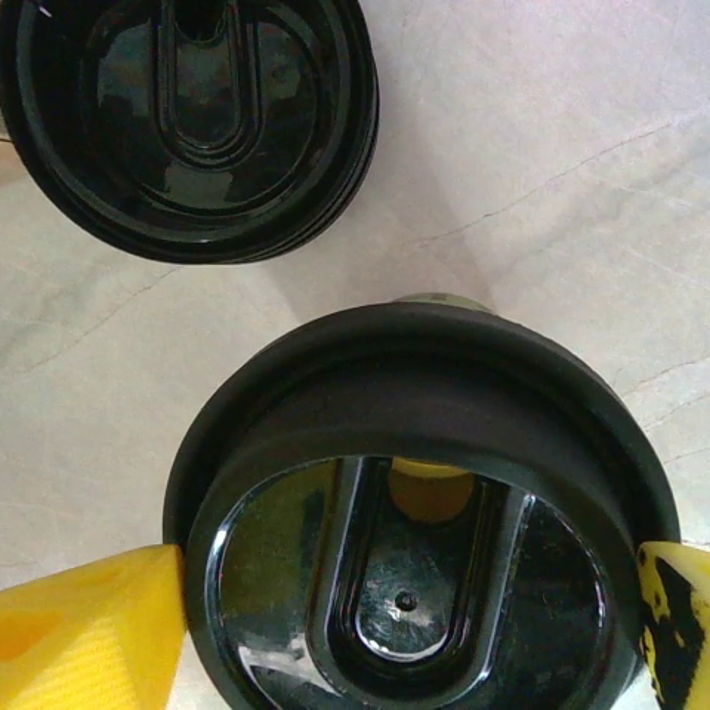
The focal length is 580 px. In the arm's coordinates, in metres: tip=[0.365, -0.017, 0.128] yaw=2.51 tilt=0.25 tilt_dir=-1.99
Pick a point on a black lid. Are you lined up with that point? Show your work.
Black lid: pixel (197, 132)
Spot straight below the gripper: (409, 576)
Error right in the picture: about -0.060 m
Error up in the picture: about 0.081 m
Picture right, in the arm's axes = (cos(yaw), sin(yaw)) = (cos(2.51), sin(2.51)) = (-0.807, 0.590)
Picture up, in the arm's axes = (-sin(yaw), cos(yaw)) = (-0.590, -0.807)
Move = error right * picture right + error up * picture up = -0.060 * (-0.807, 0.590) + 0.081 * (-0.590, -0.807) = (0.001, -0.101) m
New position = tip + move = (0.365, -0.017) + (0.001, -0.101) = (0.366, -0.118) m
Distance to move = sqrt(0.001^2 + (-0.101)^2) = 0.101 m
Lined up (within 0.02 m)? 0.101 >= 0.02, so no
